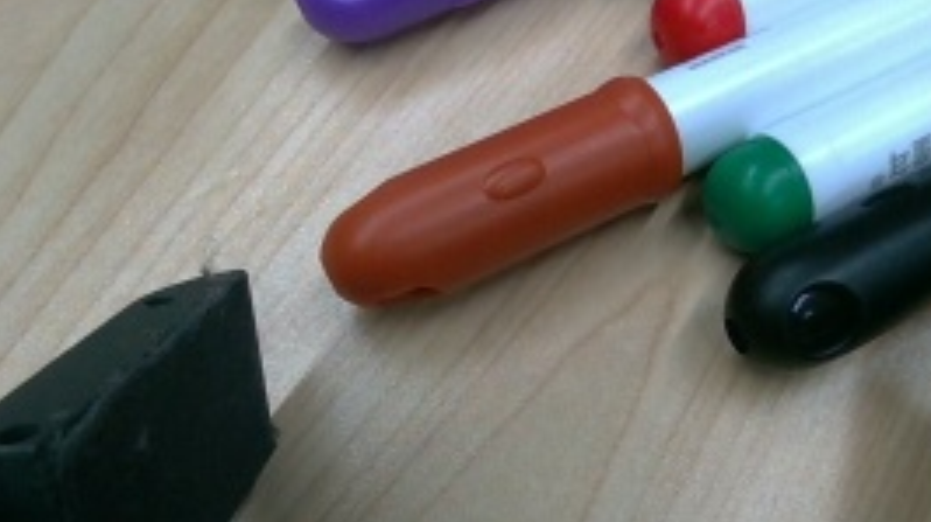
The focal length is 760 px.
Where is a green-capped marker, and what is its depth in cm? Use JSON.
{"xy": [757, 194], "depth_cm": 9.6}
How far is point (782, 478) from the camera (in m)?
0.10
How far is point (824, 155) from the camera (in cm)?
9.7
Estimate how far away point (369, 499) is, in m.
0.09
